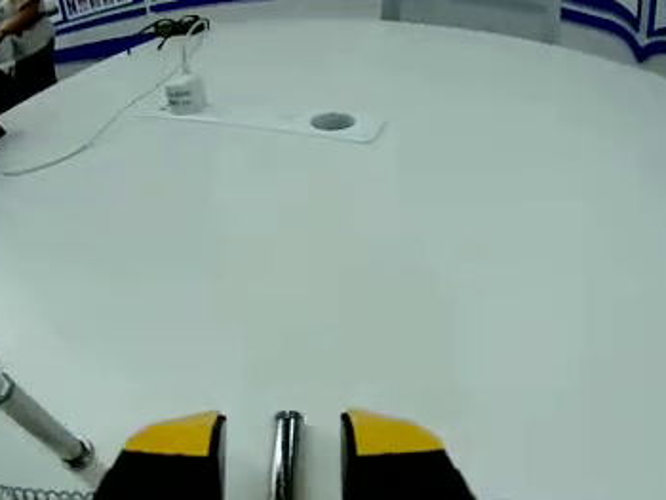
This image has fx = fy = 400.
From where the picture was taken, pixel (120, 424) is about 14 cm away.
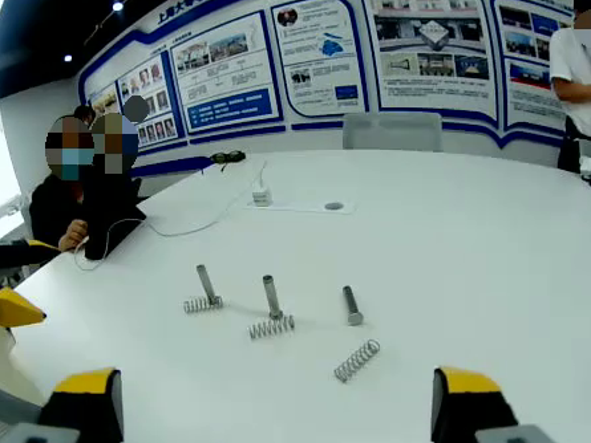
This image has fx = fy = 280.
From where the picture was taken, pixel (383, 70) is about 184 cm away.
